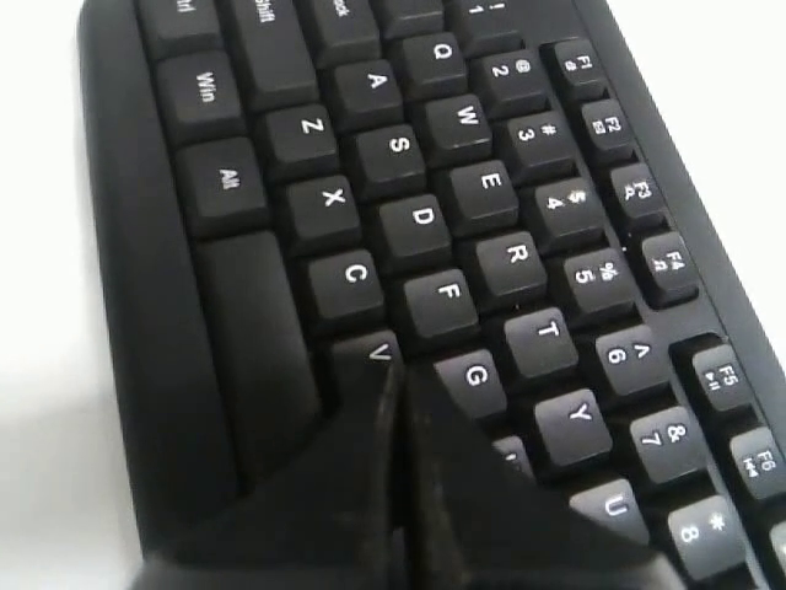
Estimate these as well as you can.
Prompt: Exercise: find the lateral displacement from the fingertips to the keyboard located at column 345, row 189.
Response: 1.2 centimeters left

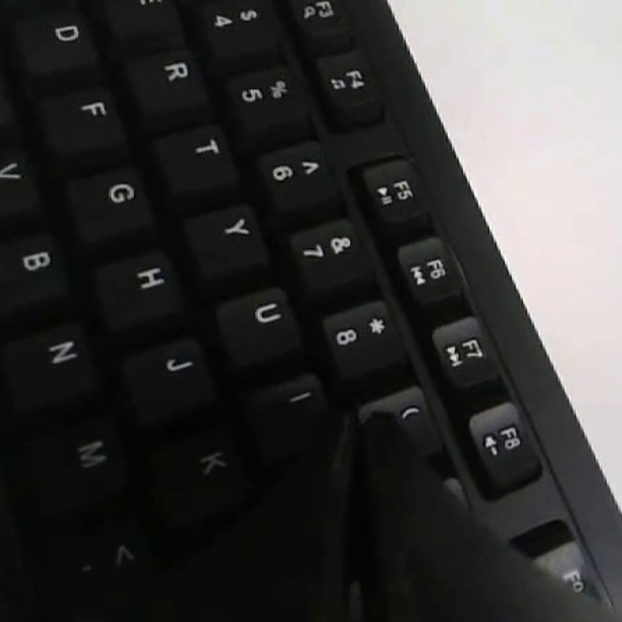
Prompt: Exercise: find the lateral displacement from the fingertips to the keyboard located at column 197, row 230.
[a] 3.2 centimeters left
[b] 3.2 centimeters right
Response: [a]

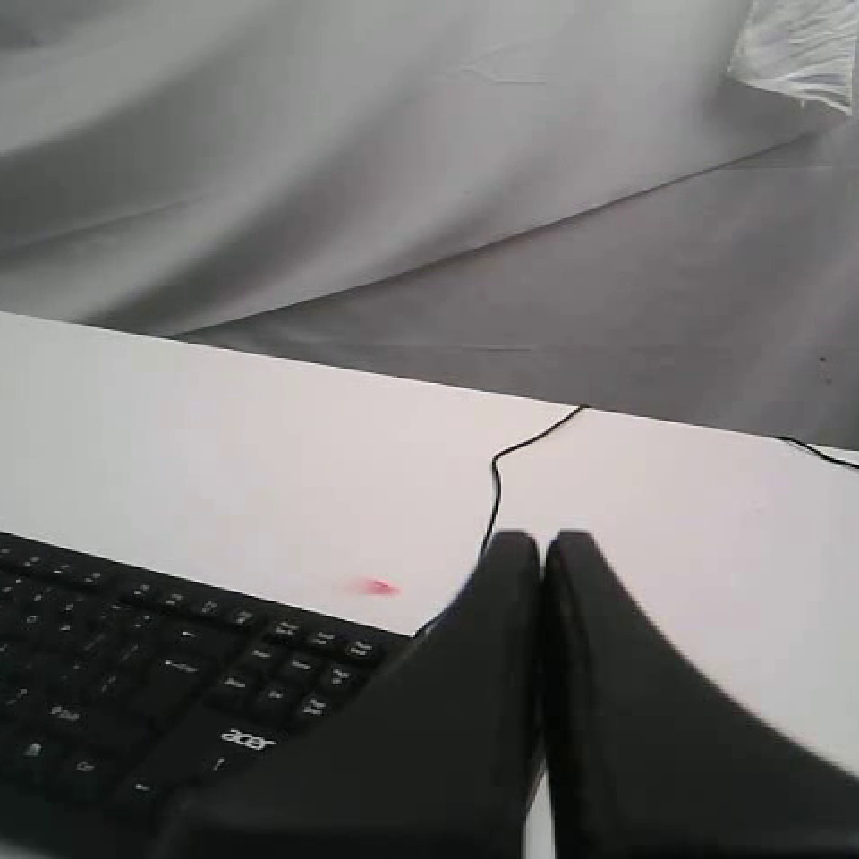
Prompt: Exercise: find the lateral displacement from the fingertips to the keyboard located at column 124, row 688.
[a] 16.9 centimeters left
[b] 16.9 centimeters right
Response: [a]

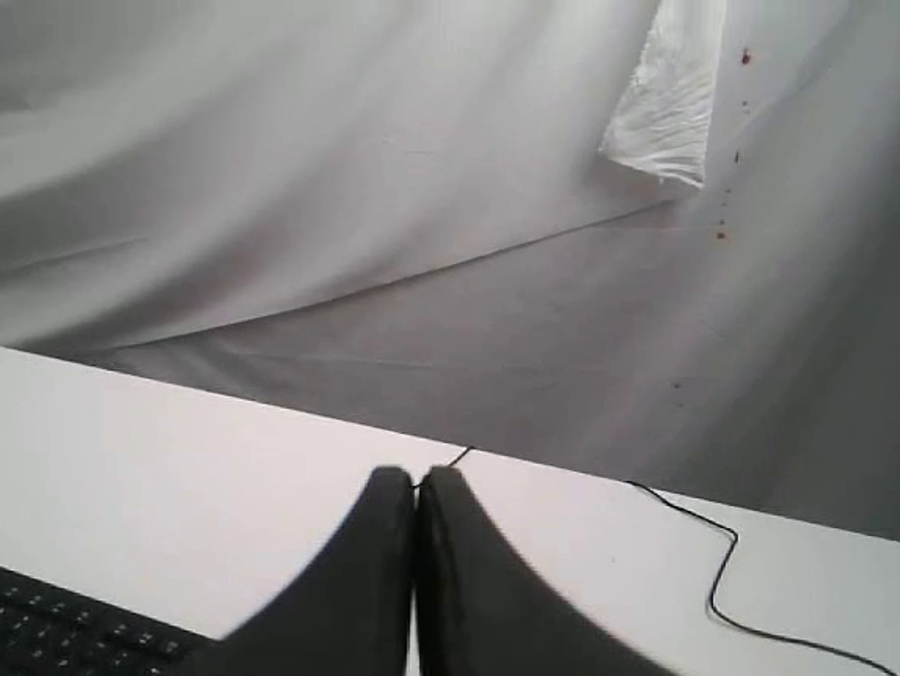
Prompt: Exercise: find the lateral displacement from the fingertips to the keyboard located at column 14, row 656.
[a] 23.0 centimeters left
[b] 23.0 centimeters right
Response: [a]

